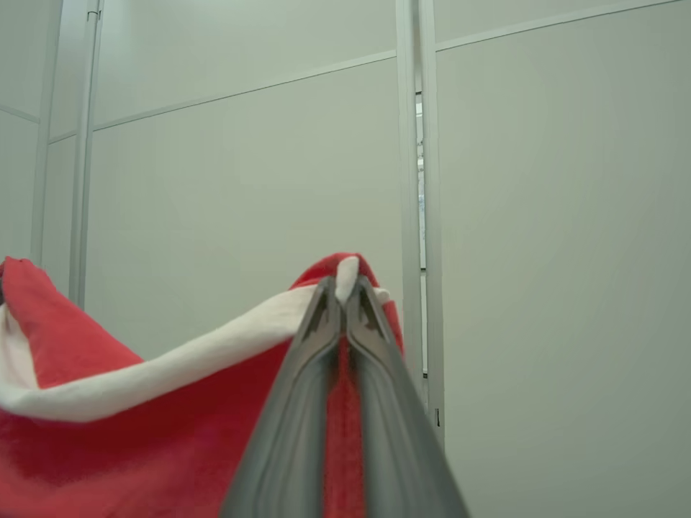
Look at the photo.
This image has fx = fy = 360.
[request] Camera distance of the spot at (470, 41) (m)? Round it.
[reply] 0.67m.
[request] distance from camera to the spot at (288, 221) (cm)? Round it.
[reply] 76cm.
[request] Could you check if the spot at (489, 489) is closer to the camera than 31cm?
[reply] No.
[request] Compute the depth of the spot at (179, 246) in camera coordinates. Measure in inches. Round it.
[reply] 33in.
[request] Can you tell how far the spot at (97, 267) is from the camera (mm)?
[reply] 913mm.
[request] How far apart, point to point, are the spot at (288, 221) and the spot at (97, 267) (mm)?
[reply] 570mm.
